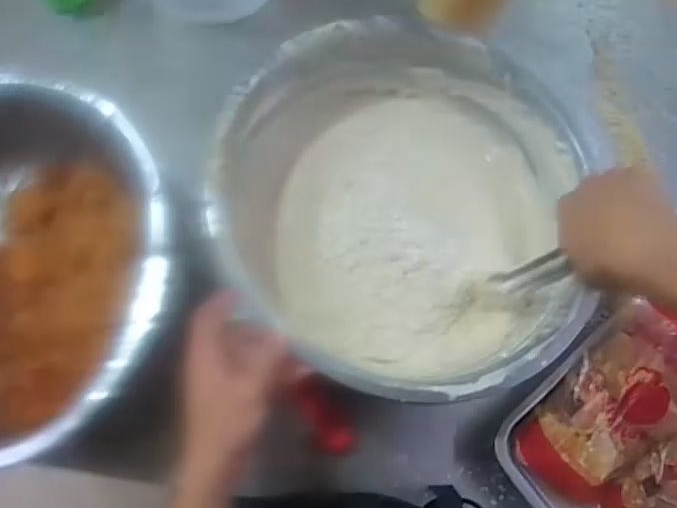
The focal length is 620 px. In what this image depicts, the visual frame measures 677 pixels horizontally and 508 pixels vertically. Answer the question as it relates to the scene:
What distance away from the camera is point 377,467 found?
611 mm

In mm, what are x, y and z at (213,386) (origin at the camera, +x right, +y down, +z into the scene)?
(-94, 99, 452)

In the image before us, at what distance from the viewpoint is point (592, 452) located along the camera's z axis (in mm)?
559

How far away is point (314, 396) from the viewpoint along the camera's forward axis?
57.0 centimetres

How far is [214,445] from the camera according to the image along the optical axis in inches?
16.84

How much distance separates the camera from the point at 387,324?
24.09 inches

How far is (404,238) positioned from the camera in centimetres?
62.9

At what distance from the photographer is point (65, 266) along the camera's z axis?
584 millimetres

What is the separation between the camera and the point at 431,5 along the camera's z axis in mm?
707

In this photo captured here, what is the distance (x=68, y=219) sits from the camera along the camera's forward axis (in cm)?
59.5
